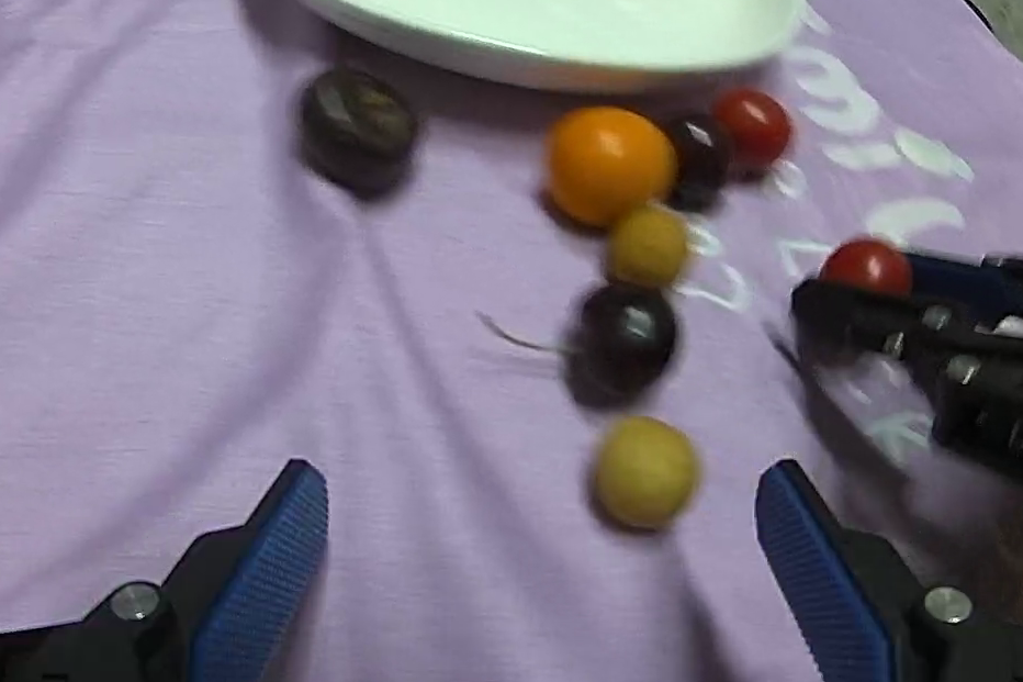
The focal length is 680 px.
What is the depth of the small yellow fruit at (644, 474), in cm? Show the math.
Actual size ≈ 2.5 cm
Edge pixels: (619, 525), (669, 426)
Apparent size = √((669 − 619)² + (525 − 426)²) = 111 px
Depth = focal length × actual size ÷ apparent size = 680 × 2.5 ÷ 111 = 15.3 cm
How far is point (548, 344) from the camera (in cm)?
17.7
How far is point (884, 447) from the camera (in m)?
0.177
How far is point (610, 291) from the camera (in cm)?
16.5
